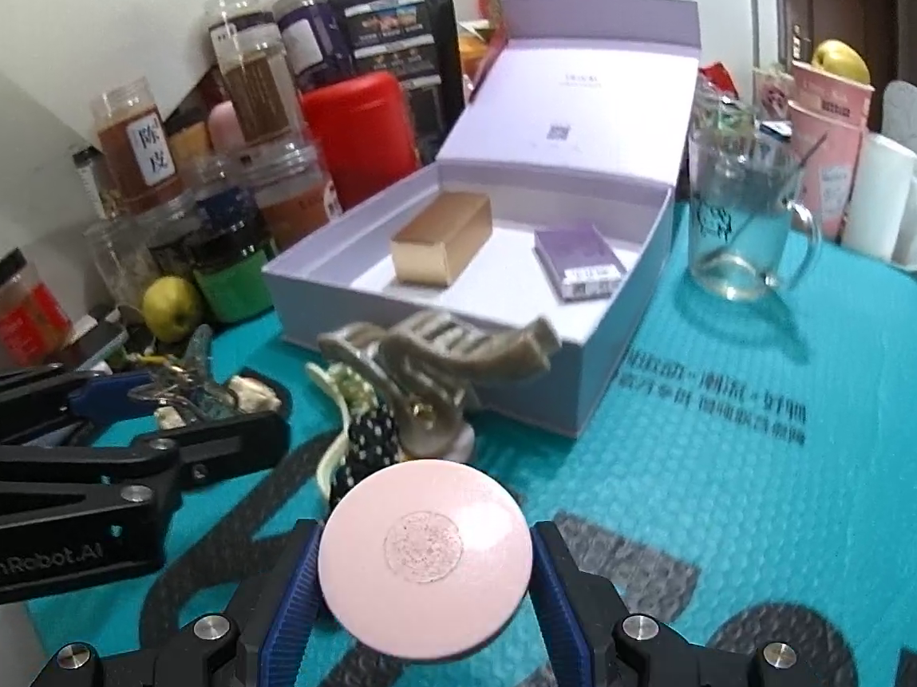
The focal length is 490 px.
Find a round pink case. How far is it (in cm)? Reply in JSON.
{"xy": [427, 570], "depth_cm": 10.2}
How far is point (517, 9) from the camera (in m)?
0.420
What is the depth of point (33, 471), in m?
0.089
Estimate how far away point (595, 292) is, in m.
0.313
